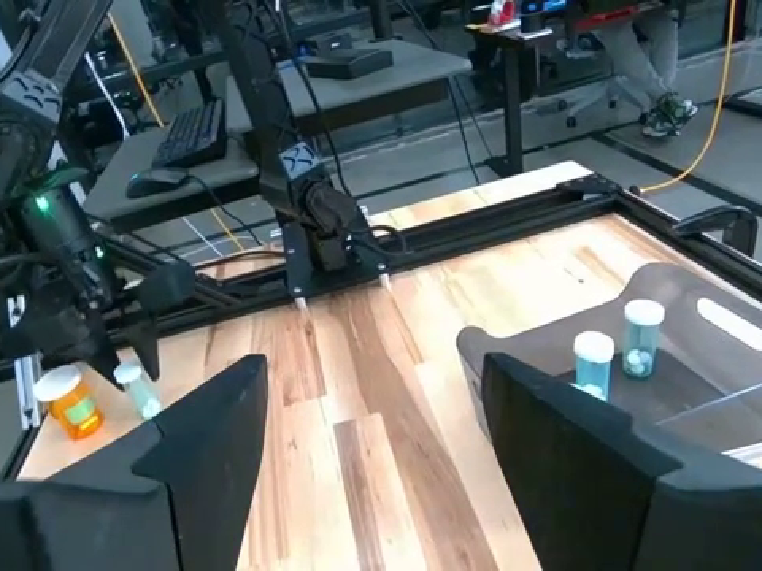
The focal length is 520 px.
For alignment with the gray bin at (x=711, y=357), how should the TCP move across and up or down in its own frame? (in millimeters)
right: 276, down: 133
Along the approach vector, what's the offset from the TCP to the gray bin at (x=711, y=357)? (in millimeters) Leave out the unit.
248
